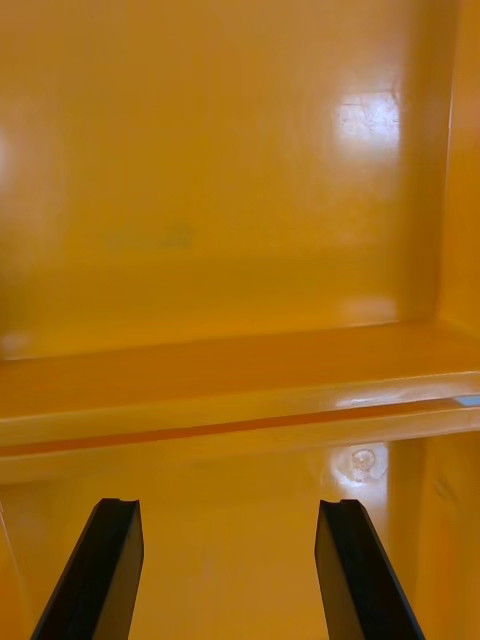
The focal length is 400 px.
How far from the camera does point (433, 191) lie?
231 millimetres

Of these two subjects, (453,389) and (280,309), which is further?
(280,309)

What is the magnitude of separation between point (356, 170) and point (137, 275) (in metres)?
0.14

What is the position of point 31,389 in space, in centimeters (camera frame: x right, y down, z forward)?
(-10.6, 3.7, 20.9)

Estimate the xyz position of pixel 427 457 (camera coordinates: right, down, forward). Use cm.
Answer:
(14.2, 10.0, 28.4)

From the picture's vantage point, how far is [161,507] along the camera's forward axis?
27.8 cm

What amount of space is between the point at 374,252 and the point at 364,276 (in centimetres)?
1.5

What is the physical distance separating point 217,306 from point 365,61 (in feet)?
0.51

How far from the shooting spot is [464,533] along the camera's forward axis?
26.4cm

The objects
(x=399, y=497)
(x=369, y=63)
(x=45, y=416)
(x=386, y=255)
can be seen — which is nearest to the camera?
(x=45, y=416)

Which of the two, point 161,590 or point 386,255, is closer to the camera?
point 386,255

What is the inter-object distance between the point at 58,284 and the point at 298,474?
8.02 inches

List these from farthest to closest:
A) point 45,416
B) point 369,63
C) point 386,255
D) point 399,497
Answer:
point 399,497 → point 386,255 → point 369,63 → point 45,416

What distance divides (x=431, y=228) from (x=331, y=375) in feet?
0.38

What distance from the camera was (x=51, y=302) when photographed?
0.23m

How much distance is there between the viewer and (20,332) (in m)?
0.24

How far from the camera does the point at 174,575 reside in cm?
29.5

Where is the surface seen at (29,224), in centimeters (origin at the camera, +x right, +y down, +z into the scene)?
(-11.3, -5.3, 21.9)

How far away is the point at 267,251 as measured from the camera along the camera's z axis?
0.765ft

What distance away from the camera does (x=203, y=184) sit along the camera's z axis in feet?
0.72

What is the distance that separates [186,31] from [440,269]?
0.20 metres

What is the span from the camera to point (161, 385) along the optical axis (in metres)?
0.20

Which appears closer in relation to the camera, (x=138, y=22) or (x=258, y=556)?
(x=138, y=22)
